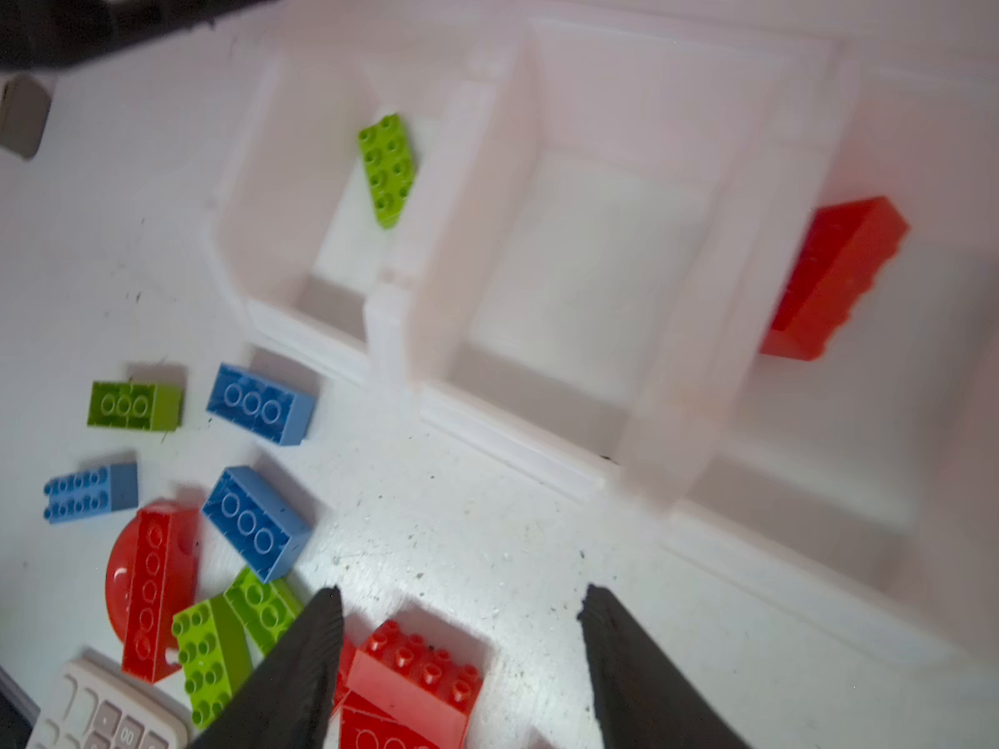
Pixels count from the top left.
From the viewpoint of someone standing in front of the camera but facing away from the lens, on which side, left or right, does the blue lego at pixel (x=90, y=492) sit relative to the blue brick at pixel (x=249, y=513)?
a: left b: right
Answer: a
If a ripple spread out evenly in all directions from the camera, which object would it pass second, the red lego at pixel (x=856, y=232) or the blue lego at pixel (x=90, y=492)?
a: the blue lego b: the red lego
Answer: a
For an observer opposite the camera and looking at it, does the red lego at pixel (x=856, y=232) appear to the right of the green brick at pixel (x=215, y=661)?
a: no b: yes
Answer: a
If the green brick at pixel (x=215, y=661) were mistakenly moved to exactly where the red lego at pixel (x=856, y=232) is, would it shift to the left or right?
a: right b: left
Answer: a
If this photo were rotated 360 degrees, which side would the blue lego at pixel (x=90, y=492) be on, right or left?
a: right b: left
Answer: b
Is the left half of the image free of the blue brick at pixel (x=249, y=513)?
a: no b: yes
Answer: a
